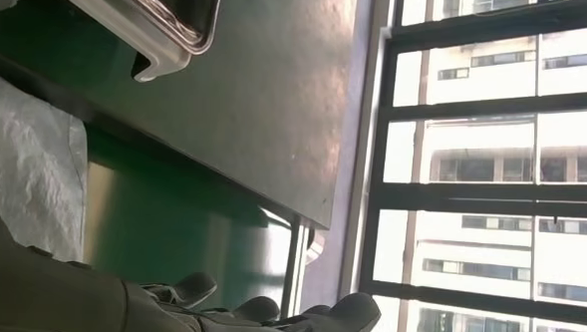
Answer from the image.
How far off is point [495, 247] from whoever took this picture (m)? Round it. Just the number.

2.0

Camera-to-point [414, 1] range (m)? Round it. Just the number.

2.5

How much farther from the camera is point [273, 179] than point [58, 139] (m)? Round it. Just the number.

0.2

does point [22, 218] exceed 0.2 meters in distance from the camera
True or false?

true

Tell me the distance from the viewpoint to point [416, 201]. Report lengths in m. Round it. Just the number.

2.1

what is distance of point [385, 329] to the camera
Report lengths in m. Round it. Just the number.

2.1

